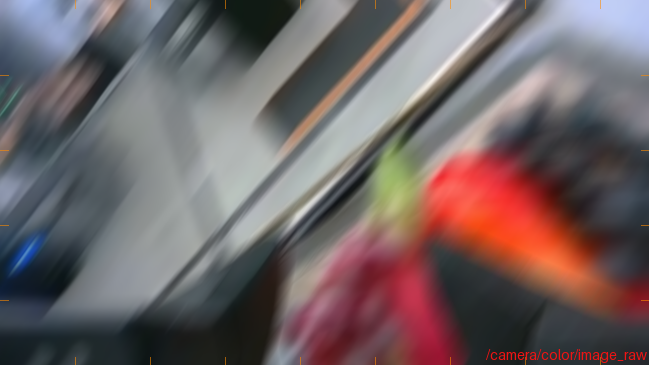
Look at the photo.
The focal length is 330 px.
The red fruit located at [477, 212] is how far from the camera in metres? 0.18
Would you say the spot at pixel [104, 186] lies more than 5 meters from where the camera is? Nope
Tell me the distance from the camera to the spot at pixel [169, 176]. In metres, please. 2.43
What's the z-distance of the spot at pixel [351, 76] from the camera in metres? 1.75
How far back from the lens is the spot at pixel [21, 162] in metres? 2.30
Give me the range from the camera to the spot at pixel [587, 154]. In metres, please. 0.17
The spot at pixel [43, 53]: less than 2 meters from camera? Nope
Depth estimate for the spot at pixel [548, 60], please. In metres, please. 0.31
